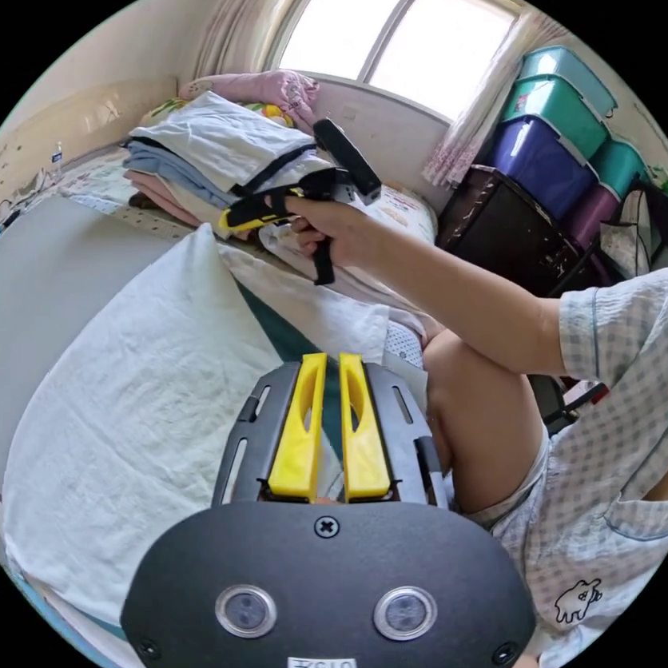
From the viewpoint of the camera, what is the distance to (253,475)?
0.193 feet

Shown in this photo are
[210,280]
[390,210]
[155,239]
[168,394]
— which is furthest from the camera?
[390,210]

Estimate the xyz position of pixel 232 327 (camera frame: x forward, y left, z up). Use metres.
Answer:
(0.242, 0.117, 0.009)

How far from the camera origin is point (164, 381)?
18.0 centimetres

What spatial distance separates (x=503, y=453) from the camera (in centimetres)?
25.4

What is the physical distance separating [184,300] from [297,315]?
14.9cm

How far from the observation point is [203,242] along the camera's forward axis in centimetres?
30.3

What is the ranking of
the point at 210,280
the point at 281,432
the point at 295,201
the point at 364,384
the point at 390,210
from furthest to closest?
the point at 390,210
the point at 210,280
the point at 295,201
the point at 364,384
the point at 281,432

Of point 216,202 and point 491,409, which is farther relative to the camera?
point 216,202

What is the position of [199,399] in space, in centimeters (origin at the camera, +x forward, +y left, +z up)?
(18.4, 12.9, -6.0)

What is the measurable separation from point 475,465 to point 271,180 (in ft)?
2.15

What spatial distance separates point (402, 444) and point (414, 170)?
1.75 m

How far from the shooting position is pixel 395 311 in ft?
1.22

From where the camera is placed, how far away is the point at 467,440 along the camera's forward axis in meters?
0.28

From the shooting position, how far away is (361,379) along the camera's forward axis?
0.10m

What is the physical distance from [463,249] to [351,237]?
3.185ft

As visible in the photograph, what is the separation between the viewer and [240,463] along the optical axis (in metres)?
0.06

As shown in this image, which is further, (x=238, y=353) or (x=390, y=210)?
(x=390, y=210)

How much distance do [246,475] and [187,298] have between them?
0.26 metres

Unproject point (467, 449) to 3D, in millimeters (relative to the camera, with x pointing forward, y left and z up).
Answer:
(282, -209, -176)

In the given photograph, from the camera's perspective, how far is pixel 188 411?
173 mm

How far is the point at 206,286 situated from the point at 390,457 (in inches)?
11.55

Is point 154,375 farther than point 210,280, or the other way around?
point 210,280
